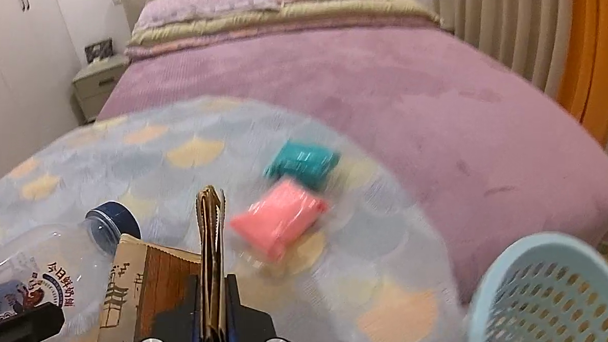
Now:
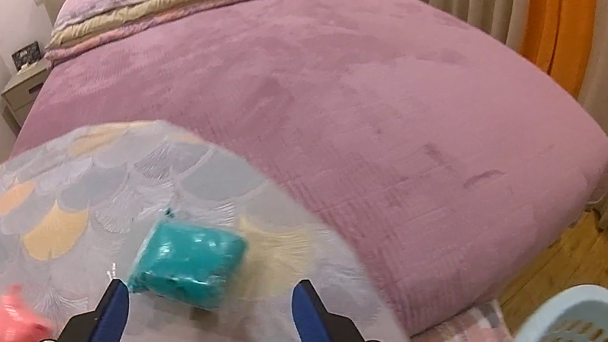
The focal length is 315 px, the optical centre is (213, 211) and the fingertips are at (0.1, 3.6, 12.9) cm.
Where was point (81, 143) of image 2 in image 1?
[207, 106]
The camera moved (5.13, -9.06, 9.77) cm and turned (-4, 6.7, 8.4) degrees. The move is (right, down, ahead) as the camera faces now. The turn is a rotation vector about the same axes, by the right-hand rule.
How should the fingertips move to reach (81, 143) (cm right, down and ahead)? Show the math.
Same point in image 1: (207, 106)
Lens distortion: too large to triangulate
Depth ≈ 27.4 cm
Right of the camera ≈ -12.5 cm
Down from the camera ≈ -6.4 cm
From the fingertips = (right, down, depth) - fingertips = (-12.5, -6.4, 27.4) - (0.1, 3.6, 12.9) = (-12.6, -10.0, 14.5) cm
Between the fingers? no
